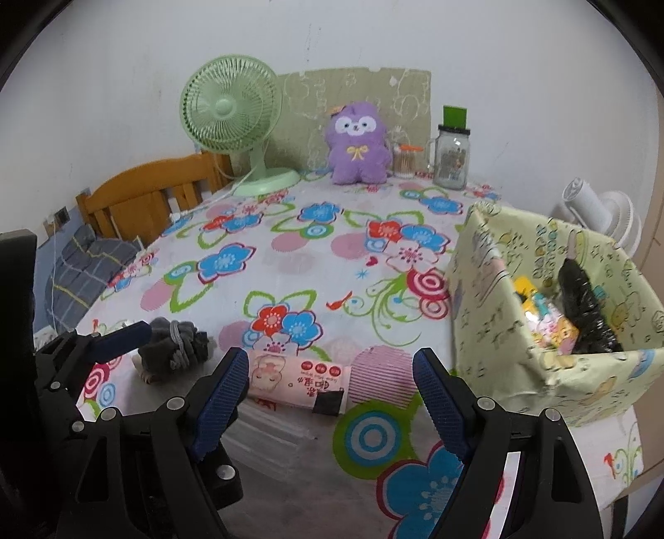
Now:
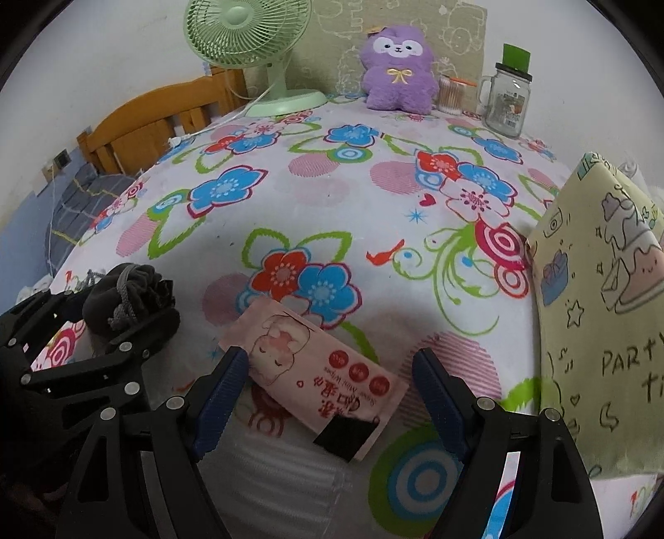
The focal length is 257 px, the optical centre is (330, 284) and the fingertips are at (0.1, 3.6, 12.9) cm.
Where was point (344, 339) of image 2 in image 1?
[310, 355]
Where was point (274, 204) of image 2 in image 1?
[262, 274]
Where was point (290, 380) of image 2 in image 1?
[282, 385]
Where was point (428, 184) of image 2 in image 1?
[373, 249]
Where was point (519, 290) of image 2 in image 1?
[439, 313]
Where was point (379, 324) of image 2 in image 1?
[334, 344]
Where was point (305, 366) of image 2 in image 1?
[288, 375]
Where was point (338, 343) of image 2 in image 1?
[305, 359]
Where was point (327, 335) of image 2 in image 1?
[297, 357]
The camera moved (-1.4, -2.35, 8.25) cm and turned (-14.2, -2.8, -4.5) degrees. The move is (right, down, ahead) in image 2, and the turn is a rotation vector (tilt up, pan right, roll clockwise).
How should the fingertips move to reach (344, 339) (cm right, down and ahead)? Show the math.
Same point in image 1: (310, 355)
Lens distortion: small
Without the rotation = (310, 355) rotated by (14.2, 2.8, 4.5) degrees = (320, 288)
Disparity in y = 288 - 339 = -51 px
Pixels from centre = 288 - 284 = 4 px
Depth = (focal length × move down - pixels from centre × move ahead) / disparity = (257 × (-2.35) - 4 × 8.25) / (-51) = (-603.95 - 33) / (-51) = -636.95 / (-51) = 12.5 cm
Right of the camera = (x - centre x) × depth / focal length = (344 - 330) × 12.5 / 257 = 0.7 cm
Down from the camera = (y - centre y) × depth / focal length = (339 - 284) × 12.5 / 257 = 2.7 cm
From the fingertips = (right, down, depth) - fingertips = (0.7, 2.7, 12.5) - (0.1, 3.6, 12.9) = (0.6, -0.9, -0.4) cm
Between the fingers? yes
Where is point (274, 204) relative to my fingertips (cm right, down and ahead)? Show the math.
Same point in image 1: (262, 274)
Lens distortion: small
Without the rotation = (262, 274) rotated by (14.2, 2.8, 4.5) degrees = (276, 204)
Disparity in x = 276 - 274 = 2 px, too small to triangulate
Depth ≈ 20.5 cm
Right of the camera ≈ -4.7 cm
Down from the camera ≈ -6.7 cm
From the fingertips = (right, down, depth) - fingertips = (-4.7, -6.7, 20.5) - (0.1, 3.6, 12.9) = (-4.8, -10.3, 7.6) cm
Between the fingers? no
